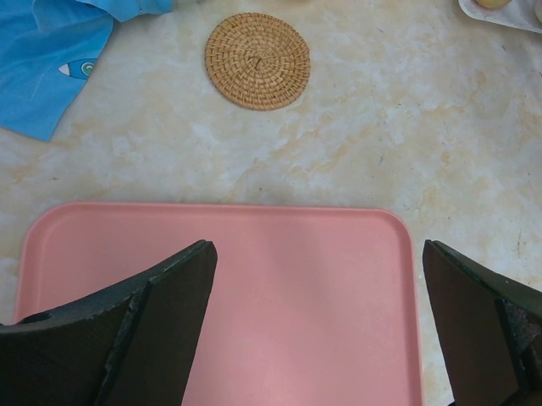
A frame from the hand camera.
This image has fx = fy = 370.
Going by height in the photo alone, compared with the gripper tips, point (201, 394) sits lower.
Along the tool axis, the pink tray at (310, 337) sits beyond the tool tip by 1.2 inches.
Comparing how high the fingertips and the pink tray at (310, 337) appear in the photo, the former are higher.
